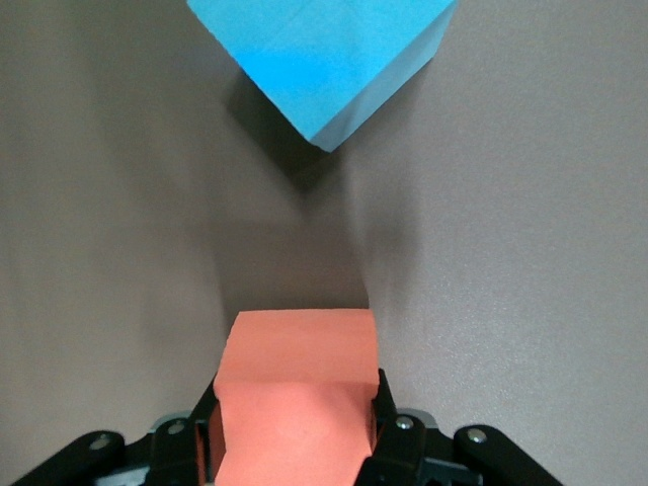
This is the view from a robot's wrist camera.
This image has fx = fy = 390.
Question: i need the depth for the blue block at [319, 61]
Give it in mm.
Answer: 118

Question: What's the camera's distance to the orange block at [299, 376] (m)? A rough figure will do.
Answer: 0.13

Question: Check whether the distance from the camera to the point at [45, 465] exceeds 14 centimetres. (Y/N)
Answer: N

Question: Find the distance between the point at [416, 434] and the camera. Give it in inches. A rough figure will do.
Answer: 4

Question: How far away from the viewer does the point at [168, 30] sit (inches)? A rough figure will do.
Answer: 7

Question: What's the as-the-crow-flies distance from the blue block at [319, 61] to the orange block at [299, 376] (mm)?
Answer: 101

